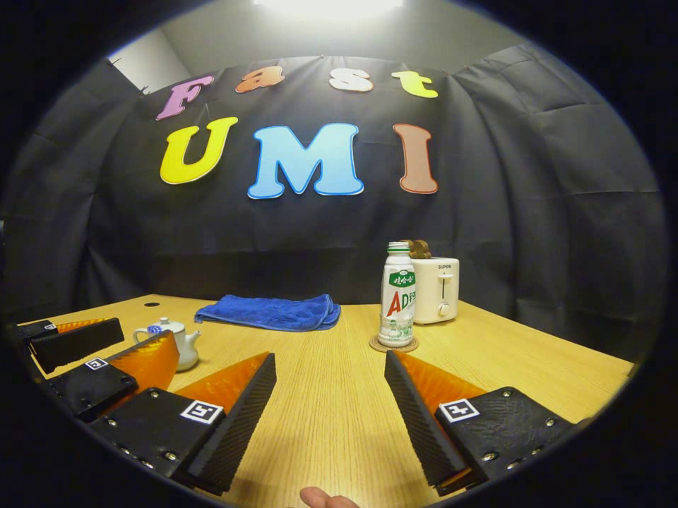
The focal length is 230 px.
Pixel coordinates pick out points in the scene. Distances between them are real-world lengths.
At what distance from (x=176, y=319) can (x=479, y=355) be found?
26.96 inches

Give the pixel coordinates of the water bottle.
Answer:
(397, 296)

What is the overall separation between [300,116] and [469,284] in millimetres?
914

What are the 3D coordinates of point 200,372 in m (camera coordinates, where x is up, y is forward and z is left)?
(-0.199, 0.243, 0.204)

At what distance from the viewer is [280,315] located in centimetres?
48.5

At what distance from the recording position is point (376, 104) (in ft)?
2.256

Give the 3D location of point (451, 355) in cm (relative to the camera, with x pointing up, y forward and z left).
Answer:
(-19.3, 30.9, -19.2)

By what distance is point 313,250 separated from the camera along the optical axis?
67.4 cm

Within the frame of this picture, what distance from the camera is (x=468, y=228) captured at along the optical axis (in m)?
0.710

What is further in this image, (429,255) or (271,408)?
(429,255)

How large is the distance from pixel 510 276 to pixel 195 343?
0.940 metres

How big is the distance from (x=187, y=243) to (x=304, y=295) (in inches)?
17.85

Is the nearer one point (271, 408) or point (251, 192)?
point (271, 408)

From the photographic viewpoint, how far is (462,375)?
242mm

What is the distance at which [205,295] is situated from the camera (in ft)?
2.195

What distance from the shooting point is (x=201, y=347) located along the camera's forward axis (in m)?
0.327

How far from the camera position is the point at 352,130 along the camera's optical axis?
0.674 metres

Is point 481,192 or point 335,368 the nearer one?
point 335,368
